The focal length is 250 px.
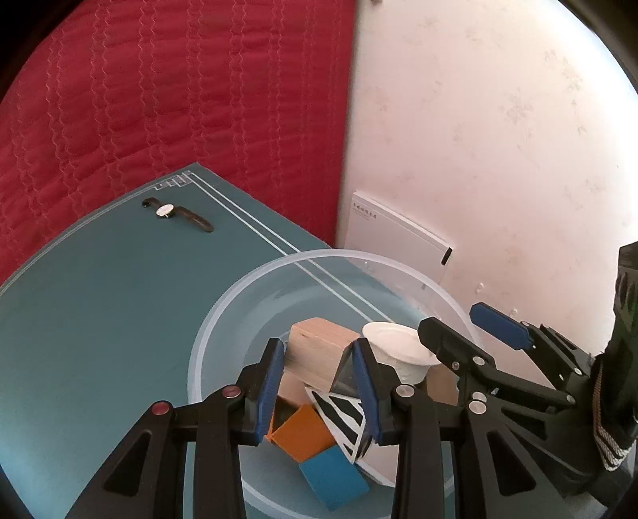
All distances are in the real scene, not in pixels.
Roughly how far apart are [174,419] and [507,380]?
5.31 inches

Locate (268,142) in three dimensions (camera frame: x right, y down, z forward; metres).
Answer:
(-0.131, -0.345, 0.539)

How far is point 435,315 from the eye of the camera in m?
0.214

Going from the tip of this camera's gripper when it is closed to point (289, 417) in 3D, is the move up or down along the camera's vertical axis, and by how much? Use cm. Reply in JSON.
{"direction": "down", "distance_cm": 4.1}

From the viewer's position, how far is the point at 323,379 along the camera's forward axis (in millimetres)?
117

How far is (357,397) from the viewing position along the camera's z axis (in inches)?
5.23

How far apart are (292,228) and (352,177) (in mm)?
612

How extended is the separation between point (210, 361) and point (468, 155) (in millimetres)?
677

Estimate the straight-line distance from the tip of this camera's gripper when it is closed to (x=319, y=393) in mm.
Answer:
33

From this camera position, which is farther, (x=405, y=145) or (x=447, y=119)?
(x=405, y=145)

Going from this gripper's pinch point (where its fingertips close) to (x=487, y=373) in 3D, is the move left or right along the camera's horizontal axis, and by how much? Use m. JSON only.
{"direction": "right", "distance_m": 0.076}

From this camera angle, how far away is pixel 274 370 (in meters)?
0.094

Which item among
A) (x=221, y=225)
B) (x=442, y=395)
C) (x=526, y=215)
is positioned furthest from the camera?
(x=526, y=215)

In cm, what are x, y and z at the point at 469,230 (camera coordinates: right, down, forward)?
(42.1, -14.1, 59.3)

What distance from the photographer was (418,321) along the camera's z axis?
0.718 ft

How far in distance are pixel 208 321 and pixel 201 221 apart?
177mm

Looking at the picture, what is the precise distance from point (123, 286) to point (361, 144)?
0.761 m

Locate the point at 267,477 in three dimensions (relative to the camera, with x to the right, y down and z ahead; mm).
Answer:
(-35, 129, 121)

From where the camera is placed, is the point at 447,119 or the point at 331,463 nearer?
the point at 331,463

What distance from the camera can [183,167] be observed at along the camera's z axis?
0.428 metres

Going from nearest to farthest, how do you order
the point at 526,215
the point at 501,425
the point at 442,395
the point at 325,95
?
the point at 501,425 → the point at 442,395 → the point at 526,215 → the point at 325,95

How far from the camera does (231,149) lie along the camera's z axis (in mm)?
485

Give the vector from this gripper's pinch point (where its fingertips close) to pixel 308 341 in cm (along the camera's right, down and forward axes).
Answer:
(-0.5, -0.5, -1.5)

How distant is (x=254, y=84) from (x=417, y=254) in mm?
681

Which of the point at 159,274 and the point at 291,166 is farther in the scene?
the point at 291,166

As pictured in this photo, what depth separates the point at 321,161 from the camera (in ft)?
2.321

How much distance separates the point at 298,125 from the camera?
1.853 feet
